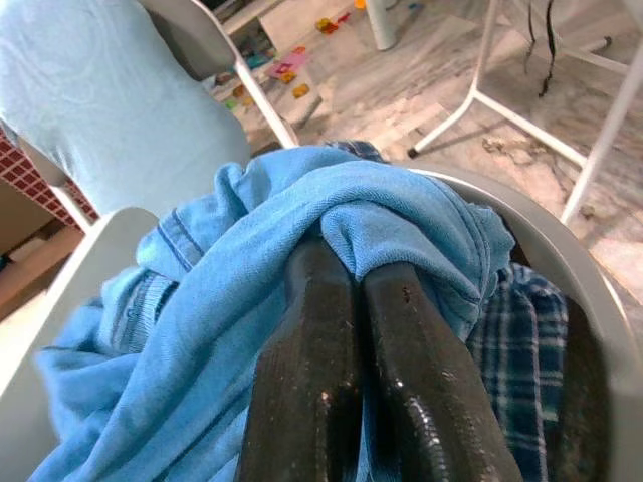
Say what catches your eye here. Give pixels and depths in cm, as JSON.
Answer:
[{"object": "blue shirt", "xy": [252, 252], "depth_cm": 10.4}]

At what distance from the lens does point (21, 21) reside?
574mm

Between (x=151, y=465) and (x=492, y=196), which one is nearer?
(x=151, y=465)

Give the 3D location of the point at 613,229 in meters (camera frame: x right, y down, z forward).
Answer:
(0.565, -0.024, 0.783)

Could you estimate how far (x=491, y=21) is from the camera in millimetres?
914

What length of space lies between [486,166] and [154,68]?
0.792 meters

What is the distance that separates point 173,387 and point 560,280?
0.182 metres

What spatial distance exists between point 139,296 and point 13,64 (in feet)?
2.098

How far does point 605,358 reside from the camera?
16.6 centimetres

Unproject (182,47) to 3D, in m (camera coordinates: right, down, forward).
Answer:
(-0.234, -0.322, 0.668)

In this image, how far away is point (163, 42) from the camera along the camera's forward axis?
639mm

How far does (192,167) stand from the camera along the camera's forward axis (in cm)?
65.5

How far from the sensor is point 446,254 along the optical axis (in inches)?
4.19

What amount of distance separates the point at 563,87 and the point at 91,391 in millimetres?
1246

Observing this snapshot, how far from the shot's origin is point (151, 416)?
0.110 meters

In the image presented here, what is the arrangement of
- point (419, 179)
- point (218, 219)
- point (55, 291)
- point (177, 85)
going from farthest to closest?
1. point (177, 85)
2. point (55, 291)
3. point (218, 219)
4. point (419, 179)

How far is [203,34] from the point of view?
661 mm

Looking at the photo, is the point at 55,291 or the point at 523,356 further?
the point at 55,291
